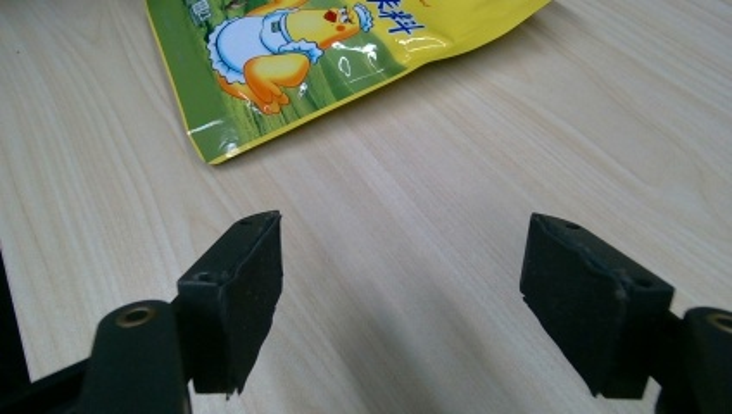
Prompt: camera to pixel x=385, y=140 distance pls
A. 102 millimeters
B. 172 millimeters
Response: B

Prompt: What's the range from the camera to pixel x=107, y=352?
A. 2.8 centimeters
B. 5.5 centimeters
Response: B

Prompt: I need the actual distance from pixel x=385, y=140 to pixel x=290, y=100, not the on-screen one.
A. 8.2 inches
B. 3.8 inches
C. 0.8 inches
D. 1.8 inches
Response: D

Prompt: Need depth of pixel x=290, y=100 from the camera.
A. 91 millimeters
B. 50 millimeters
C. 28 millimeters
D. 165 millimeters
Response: D

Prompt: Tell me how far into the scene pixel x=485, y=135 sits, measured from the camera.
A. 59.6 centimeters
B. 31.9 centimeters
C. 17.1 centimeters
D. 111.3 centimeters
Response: C

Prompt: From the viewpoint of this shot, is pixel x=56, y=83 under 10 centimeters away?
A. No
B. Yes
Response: A

